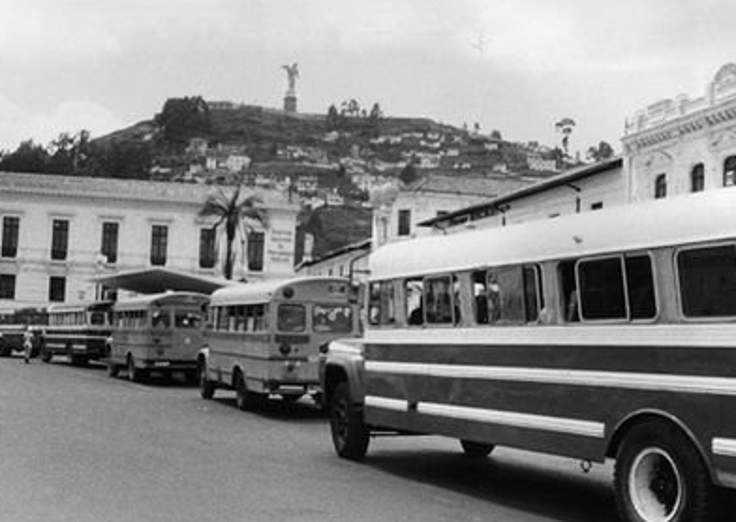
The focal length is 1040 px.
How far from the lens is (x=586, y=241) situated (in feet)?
31.2

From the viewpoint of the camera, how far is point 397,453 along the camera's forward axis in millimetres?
14809

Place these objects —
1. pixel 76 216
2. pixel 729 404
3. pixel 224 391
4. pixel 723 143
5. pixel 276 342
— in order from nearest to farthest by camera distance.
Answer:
pixel 729 404 → pixel 276 342 → pixel 224 391 → pixel 723 143 → pixel 76 216

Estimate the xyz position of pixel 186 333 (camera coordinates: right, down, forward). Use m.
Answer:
(-5.42, 2.16, 30.73)

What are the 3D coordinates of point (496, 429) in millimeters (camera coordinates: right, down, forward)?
(1289, 1692, 10513)

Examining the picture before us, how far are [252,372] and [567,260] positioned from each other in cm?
1256

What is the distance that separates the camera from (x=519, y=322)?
33.9ft

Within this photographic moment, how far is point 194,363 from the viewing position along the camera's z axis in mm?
30801

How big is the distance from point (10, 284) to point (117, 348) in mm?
40212

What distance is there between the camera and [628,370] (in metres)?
8.78

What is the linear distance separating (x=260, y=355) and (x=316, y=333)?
1.30 metres

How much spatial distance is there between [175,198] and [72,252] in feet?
26.7

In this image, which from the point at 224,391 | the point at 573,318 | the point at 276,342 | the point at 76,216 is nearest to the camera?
the point at 573,318

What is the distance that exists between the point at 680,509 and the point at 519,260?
3.21 m

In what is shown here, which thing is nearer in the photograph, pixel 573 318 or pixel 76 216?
pixel 573 318

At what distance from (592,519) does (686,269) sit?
9.03 feet

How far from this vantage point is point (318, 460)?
44.6 feet

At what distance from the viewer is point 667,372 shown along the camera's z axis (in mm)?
8347

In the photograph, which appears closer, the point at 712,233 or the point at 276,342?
the point at 712,233

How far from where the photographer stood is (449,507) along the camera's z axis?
10.2 m

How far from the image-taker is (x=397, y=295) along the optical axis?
12.9 meters

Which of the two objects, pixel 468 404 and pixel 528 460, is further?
pixel 528 460

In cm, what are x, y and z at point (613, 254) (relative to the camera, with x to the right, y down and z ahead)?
(212, -5, 916)
